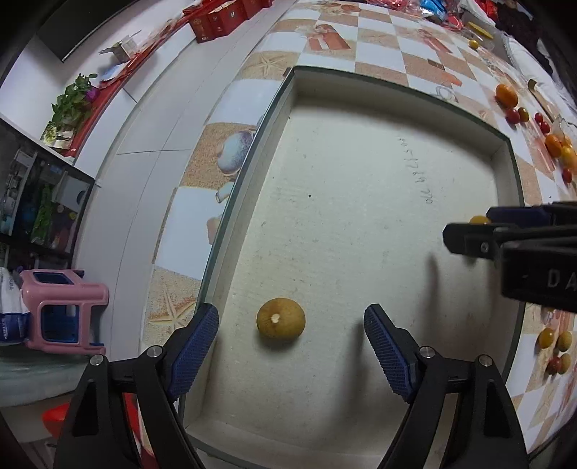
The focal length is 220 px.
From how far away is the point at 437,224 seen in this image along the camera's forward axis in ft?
0.44

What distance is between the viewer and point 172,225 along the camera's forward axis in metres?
0.15

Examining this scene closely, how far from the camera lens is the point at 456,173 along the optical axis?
0.457ft

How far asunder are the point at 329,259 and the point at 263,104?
0.15m

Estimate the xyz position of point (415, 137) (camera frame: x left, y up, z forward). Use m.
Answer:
(-0.104, 0.090, 0.149)

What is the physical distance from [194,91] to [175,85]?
0.24m

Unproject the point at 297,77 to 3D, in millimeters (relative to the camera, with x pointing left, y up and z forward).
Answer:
(-6, 142, 148)

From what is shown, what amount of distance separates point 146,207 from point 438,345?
106.1cm

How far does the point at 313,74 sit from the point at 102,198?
1320 mm

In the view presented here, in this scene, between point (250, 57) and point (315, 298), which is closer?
point (315, 298)

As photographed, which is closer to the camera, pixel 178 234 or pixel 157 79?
pixel 178 234

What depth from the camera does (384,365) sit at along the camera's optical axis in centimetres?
8.2

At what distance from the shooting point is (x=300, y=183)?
0.495 feet

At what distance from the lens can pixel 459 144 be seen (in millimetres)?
144

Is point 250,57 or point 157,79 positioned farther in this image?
point 157,79

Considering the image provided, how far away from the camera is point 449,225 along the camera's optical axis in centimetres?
10.7

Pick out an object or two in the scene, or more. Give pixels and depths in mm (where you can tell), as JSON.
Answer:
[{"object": "cream tray", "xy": [506, 151]}, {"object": "checkered tablecloth", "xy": [378, 53]}, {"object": "yellow fruit", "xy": [479, 219]}, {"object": "brownish-yellow fruit", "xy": [281, 318], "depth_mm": 115}]

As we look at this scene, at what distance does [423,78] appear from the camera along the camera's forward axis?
0.558 feet
